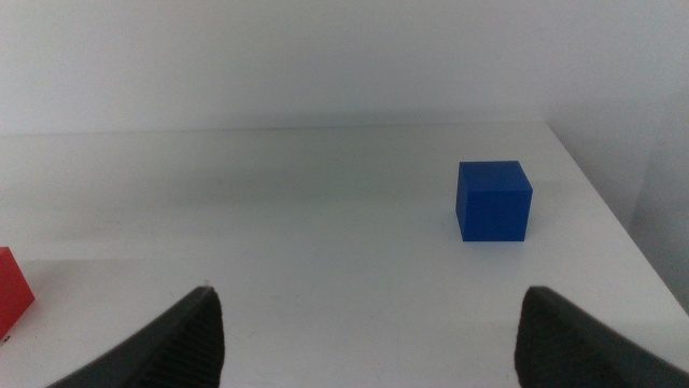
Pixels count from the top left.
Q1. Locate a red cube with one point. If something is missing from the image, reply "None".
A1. (11, 290)

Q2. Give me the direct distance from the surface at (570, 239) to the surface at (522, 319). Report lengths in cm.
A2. 33.6

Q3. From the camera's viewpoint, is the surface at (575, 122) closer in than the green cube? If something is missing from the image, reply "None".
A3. None

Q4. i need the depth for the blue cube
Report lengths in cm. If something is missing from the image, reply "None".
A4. 39.1

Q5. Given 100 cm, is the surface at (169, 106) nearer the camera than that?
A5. yep

